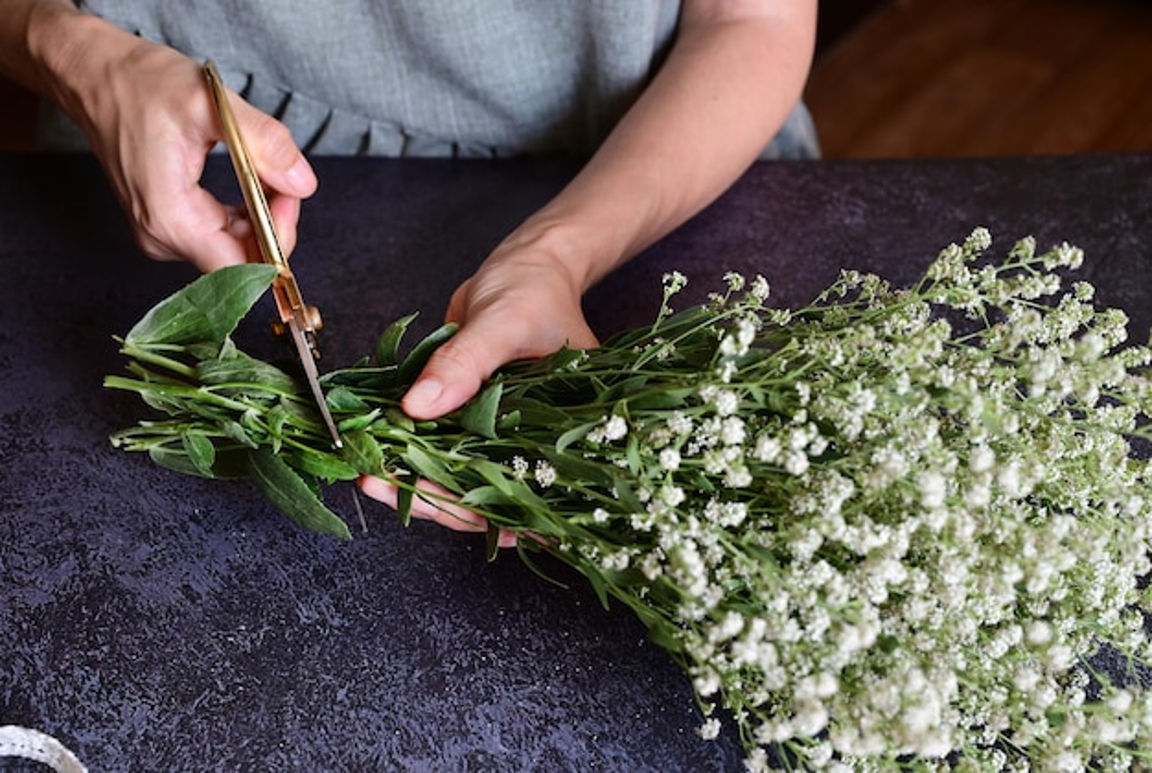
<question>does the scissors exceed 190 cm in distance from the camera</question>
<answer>No.</answer>
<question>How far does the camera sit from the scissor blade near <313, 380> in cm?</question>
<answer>~75.1 cm.</answer>
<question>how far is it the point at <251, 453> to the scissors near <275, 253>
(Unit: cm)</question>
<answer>~8.5 cm.</answer>
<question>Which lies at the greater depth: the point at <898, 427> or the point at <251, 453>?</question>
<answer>The point at <251, 453>.</answer>
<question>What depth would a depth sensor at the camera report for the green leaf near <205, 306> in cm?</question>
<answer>~75.6 cm.</answer>
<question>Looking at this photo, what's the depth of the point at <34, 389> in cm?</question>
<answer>~87.9 cm.</answer>
